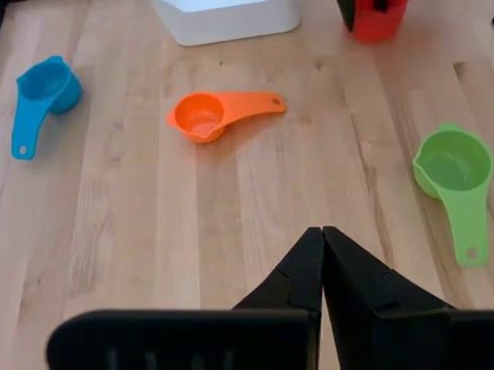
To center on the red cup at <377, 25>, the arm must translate right.
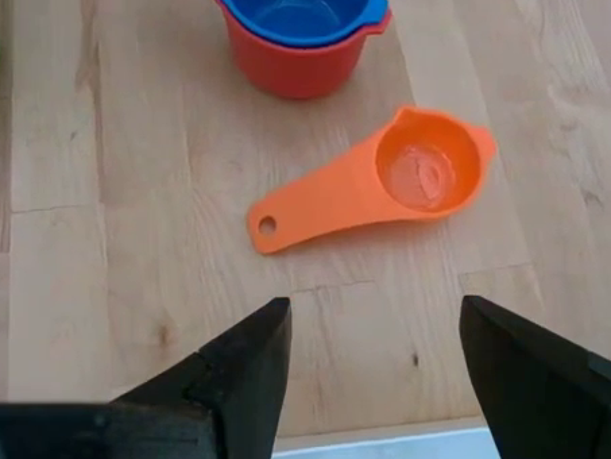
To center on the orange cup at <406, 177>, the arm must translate right.
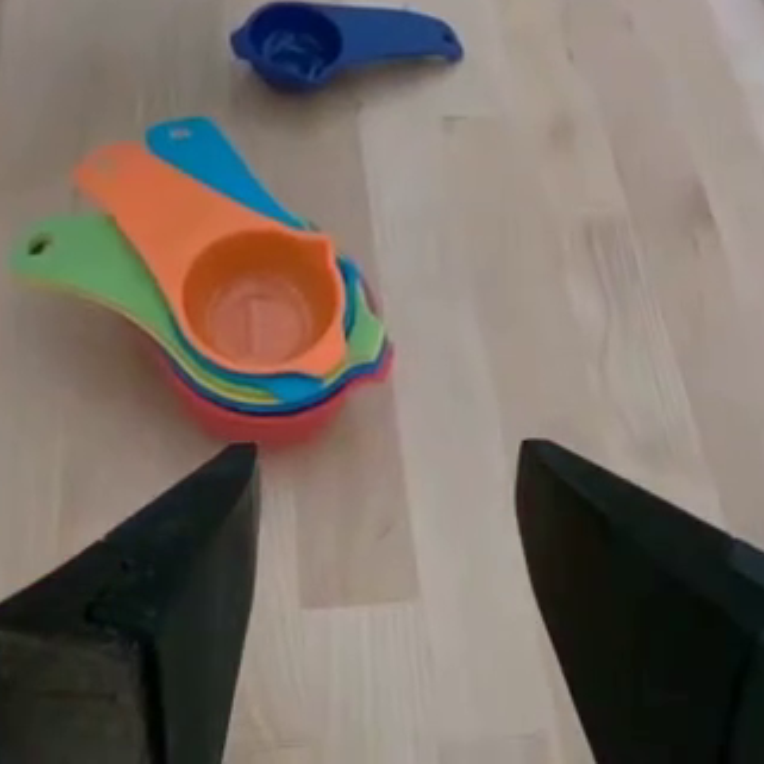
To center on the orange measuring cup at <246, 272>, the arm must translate left.
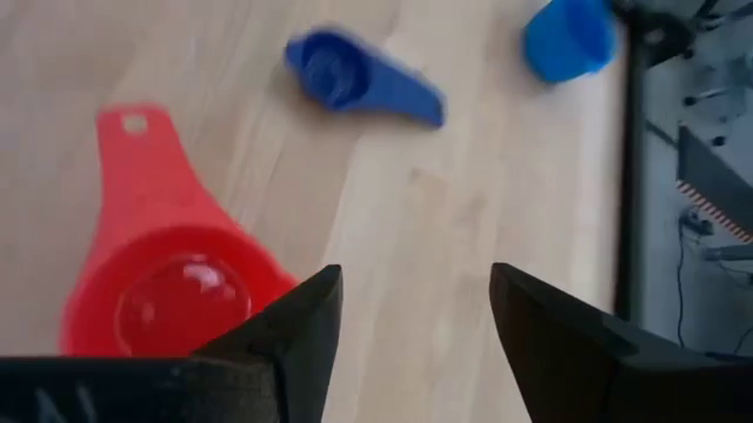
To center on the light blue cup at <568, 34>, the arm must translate right.
